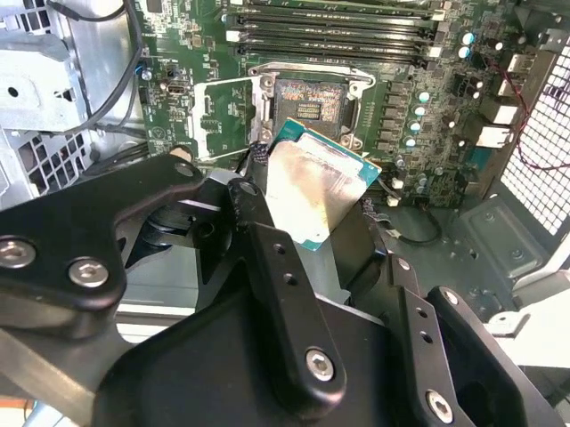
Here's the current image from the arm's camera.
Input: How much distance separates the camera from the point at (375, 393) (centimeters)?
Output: Its depth is about 6.9 centimeters.
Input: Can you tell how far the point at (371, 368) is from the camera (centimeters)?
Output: 7.5 centimeters.
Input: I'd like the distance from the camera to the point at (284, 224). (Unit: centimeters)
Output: That's 15.4 centimeters.
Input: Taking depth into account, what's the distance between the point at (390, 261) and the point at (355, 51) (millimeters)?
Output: ~209 millimeters
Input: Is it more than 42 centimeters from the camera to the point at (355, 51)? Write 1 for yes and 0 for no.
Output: 0
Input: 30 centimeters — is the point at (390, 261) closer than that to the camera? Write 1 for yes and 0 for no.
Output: 1
